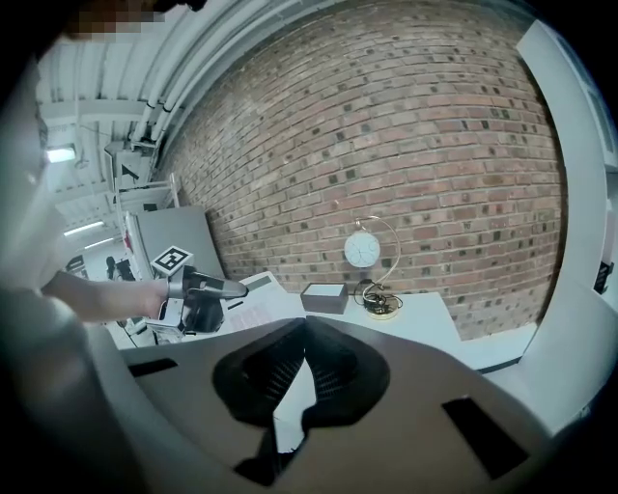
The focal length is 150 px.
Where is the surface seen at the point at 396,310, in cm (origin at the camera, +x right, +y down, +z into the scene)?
(35.8, 26.5, 50.4)

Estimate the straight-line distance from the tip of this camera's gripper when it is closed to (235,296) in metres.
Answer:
0.191

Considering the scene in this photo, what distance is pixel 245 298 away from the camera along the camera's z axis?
10.03 inches

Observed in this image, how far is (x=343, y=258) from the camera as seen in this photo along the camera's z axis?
700 mm

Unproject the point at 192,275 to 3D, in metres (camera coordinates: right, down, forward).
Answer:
(-0.211, 0.057, 0.225)

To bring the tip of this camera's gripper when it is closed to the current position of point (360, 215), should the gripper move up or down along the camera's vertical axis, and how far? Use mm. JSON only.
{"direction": "up", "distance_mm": 180}

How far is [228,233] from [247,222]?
252 mm

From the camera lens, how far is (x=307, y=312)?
69.6cm

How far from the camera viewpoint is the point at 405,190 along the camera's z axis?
1.645ft

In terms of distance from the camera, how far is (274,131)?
2.138 feet

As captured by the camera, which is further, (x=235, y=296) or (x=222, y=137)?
(x=222, y=137)

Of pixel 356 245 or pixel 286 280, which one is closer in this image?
pixel 356 245

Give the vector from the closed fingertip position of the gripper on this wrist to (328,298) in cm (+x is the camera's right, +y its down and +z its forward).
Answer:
(10.1, 18.7, 51.1)

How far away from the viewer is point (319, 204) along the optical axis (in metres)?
0.674

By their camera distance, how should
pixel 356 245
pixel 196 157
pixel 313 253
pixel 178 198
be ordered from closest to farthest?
pixel 356 245 → pixel 313 253 → pixel 196 157 → pixel 178 198

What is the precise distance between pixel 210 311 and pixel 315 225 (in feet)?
1.891

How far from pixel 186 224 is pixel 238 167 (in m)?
0.560

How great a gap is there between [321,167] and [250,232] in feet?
1.961

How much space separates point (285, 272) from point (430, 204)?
32.62 inches

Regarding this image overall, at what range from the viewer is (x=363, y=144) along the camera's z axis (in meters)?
0.513

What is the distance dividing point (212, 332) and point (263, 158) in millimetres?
824

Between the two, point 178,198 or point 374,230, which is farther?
point 178,198

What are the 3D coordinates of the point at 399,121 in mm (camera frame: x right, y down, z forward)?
(368, -496, 420)

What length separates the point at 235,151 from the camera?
0.797m

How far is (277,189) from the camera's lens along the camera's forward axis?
746 millimetres

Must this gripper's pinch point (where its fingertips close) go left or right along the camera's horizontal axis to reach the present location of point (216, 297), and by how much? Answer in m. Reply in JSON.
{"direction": "left", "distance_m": 0.159}

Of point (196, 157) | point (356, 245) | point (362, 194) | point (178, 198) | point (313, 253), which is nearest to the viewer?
point (356, 245)
